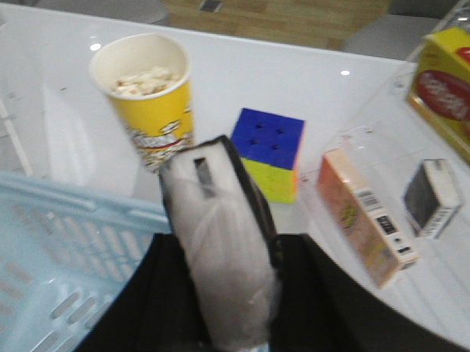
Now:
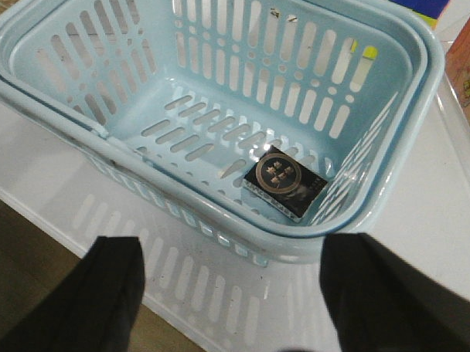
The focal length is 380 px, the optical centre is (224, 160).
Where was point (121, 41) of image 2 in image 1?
out of view
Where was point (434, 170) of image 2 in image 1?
hidden
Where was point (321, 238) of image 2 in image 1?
out of view
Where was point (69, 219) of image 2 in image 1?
out of view
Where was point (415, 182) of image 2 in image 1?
hidden
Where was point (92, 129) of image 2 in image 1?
out of view
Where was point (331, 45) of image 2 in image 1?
hidden
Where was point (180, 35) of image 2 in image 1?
[45, 246]
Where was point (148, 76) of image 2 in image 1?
[21, 291]
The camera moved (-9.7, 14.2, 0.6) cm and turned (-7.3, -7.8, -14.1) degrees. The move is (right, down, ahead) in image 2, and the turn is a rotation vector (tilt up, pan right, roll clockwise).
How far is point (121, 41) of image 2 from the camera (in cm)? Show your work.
Same point in image 1: out of view, so can't triangulate
Depth ≈ 40.6 cm
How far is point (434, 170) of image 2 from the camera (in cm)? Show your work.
Same point in image 1: hidden, so can't triangulate
Depth ≈ 44.1 cm
